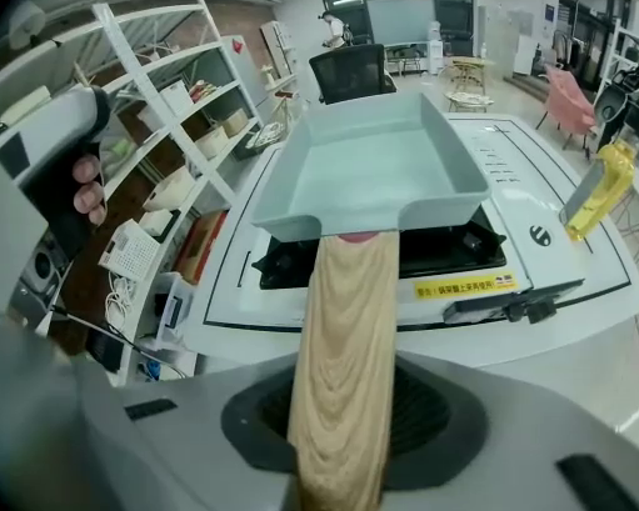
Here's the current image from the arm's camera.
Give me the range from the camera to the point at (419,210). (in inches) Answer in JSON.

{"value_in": 3.9}

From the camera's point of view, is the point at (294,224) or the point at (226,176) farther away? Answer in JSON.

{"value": "point at (226,176)"}

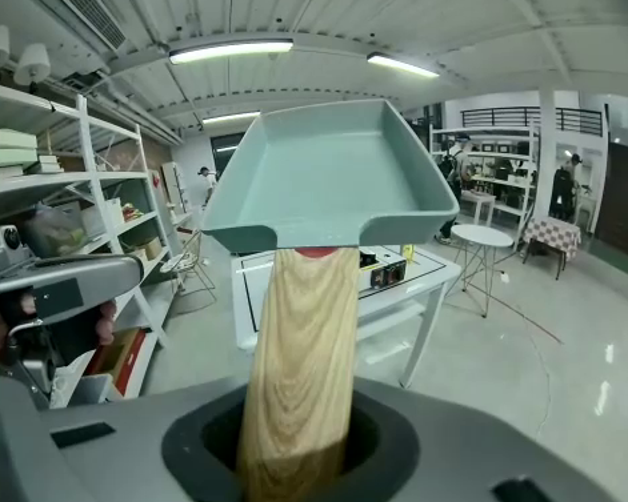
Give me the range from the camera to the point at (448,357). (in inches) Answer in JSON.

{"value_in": 45.3}

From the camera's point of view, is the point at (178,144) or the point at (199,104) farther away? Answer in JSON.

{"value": "point at (178,144)"}

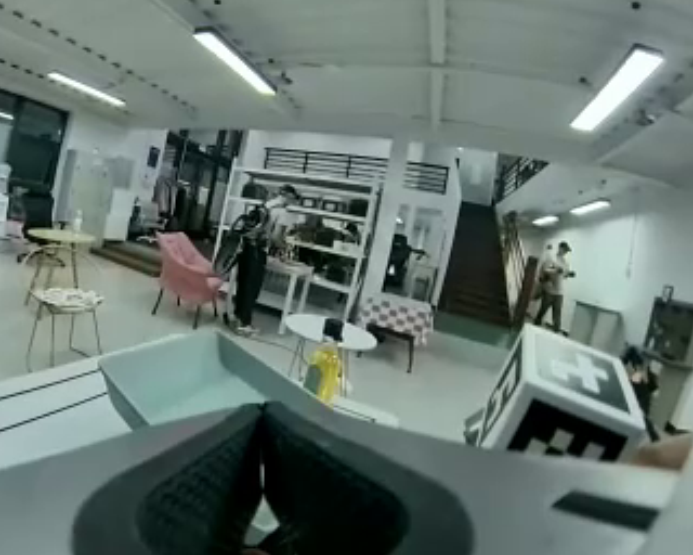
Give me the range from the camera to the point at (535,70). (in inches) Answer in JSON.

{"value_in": 96.4}

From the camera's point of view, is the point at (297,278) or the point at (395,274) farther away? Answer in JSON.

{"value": "point at (395,274)"}

